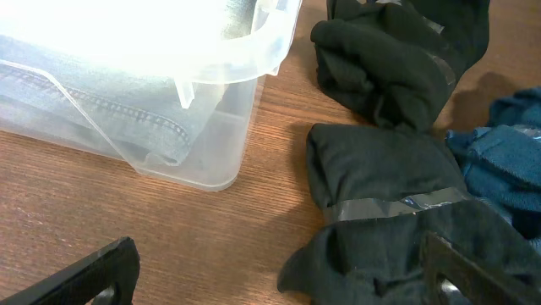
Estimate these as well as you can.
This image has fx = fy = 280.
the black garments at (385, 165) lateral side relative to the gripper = Right.
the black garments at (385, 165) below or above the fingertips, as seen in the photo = Above.
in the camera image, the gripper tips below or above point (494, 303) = Above.
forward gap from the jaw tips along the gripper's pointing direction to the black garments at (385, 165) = 0.099 m.
